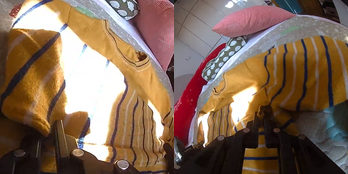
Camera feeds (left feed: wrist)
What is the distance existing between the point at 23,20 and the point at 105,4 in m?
0.406

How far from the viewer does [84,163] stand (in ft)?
0.233

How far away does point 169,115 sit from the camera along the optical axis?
362 millimetres

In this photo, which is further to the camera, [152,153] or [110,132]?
[152,153]

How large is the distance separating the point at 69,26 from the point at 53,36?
74 mm

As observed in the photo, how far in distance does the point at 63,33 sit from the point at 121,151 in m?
0.160

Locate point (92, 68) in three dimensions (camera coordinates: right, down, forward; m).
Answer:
(0.007, -0.024, 0.184)

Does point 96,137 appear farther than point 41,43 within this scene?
Yes

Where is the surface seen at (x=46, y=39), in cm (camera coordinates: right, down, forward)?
(-3.7, -4.5, 12.6)

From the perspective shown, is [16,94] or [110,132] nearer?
[16,94]

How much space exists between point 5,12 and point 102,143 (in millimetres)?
190

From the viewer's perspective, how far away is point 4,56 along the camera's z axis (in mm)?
116

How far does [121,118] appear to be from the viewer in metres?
0.196

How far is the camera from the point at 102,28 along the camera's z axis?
26.2 cm

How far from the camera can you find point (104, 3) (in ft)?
1.445

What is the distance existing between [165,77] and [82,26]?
531 millimetres

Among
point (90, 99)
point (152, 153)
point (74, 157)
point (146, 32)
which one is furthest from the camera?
point (146, 32)

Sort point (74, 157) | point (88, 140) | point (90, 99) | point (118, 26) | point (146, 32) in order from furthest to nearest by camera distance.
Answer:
point (146, 32) → point (118, 26) → point (90, 99) → point (88, 140) → point (74, 157)

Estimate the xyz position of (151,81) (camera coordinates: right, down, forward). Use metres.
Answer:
(0.159, -0.014, 0.329)

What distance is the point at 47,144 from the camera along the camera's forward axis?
10.6 cm

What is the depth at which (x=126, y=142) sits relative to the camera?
0.182m

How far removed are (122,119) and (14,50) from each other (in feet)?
0.526

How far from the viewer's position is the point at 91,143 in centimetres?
14.3
